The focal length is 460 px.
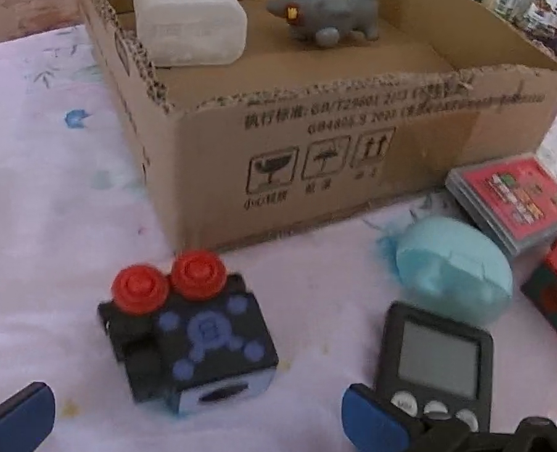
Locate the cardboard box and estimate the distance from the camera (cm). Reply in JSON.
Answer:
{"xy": [327, 136], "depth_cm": 17.0}

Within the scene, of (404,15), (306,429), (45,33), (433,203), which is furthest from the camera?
(404,15)

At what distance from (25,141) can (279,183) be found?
0.148 metres

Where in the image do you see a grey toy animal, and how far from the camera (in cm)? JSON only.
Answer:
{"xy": [327, 9], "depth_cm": 27.7}

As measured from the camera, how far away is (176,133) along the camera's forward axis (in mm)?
136

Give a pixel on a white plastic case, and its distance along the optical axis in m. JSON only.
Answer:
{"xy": [188, 16], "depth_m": 0.236}

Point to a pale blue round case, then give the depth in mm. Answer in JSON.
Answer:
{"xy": [454, 271], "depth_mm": 184}

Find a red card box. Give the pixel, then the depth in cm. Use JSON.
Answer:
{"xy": [519, 198], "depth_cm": 22.4}

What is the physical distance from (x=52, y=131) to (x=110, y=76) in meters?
0.046

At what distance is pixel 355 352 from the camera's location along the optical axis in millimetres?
175

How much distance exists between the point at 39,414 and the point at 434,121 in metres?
0.190

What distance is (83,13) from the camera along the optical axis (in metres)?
0.292

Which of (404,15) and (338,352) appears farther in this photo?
(404,15)

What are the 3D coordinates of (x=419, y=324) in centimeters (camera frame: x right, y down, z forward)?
(5.9, 3.9, 18.1)

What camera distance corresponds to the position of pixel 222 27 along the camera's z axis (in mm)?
247

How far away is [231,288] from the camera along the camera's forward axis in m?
0.154

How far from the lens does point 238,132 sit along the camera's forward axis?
0.482 ft

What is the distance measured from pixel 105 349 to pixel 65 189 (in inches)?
3.49

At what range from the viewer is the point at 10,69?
268 millimetres

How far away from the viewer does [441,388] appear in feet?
0.530

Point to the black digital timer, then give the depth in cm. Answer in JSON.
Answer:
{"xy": [438, 361], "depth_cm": 17.0}

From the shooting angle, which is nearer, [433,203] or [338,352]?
[338,352]

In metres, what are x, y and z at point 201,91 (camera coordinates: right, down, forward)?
(-0.040, -0.074, 0.242)
